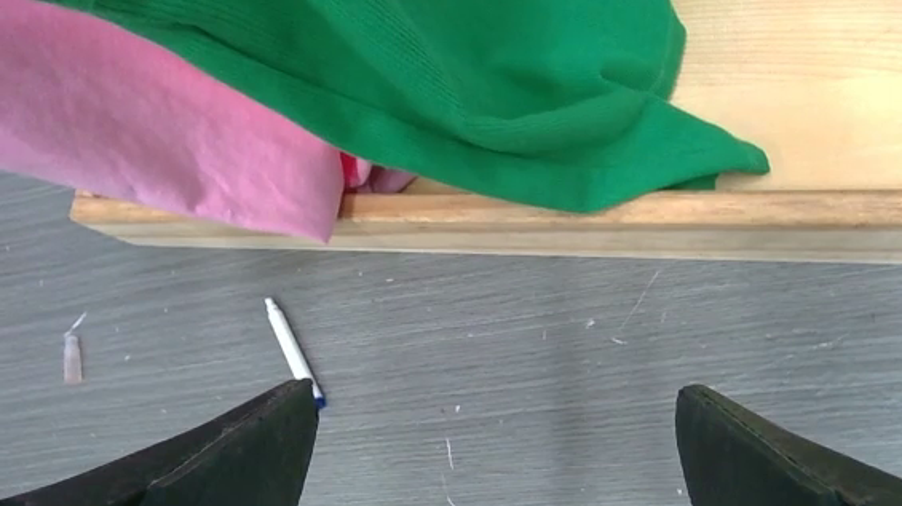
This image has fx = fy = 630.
How far is the white pen laterally from where the fingertips are (inches)?
=> 4.9 in to the left
left/right distance from the fingertips to the pink garment located at (107, 114)
(in inches)
=> 6.1 in to the left
Tell me how much farther the gripper must advance to line up with the green garment located at (502, 64). (in inches)
=> 6.8 in
Along the gripper's pointing direction, how far is the fingertip plane from the white pen (inches)?
=> 5.7 in
In the direction the gripper is pointing, how far off is the pink garment located at (107, 114) (inches)?
=> 5.5 in
